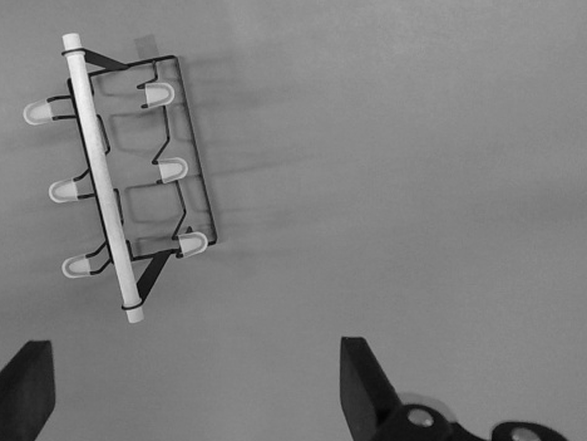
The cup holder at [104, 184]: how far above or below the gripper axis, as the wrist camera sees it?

up by 0.023 m

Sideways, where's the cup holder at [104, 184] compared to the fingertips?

left by 0.096 m

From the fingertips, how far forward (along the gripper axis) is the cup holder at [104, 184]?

about 0.249 m

